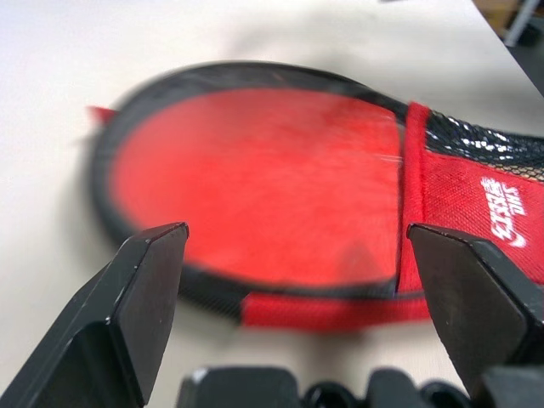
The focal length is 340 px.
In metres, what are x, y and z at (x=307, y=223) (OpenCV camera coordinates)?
(0.014, 0.007, 0.138)

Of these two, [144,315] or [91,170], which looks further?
[91,170]

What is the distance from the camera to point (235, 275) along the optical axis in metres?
0.116

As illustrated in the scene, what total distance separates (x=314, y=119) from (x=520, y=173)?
0.103 meters

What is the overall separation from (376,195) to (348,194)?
0.013 m

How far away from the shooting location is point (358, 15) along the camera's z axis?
0.376m

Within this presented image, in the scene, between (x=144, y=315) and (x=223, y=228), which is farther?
(x=223, y=228)

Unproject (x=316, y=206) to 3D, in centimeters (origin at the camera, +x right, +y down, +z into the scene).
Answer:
(1.8, 0.0, 14.4)

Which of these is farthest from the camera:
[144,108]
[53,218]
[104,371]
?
[144,108]

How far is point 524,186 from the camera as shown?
145 mm

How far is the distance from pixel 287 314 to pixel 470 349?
0.177ft

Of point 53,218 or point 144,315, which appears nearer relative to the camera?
point 144,315

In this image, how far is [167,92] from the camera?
196 mm

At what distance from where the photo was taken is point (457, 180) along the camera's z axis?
0.147 meters

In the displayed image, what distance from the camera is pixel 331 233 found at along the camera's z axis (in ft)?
0.440

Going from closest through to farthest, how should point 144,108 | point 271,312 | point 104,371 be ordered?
point 104,371 < point 271,312 < point 144,108

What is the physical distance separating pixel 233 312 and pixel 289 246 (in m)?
0.032

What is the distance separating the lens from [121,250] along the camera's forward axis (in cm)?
7.5

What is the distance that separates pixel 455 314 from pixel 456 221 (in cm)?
6.4

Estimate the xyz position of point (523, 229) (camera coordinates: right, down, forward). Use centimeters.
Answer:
(9.7, 0.9, 13.0)

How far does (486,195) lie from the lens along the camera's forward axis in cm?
14.1

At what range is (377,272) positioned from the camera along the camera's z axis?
0.121 metres

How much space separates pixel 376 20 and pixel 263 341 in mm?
376
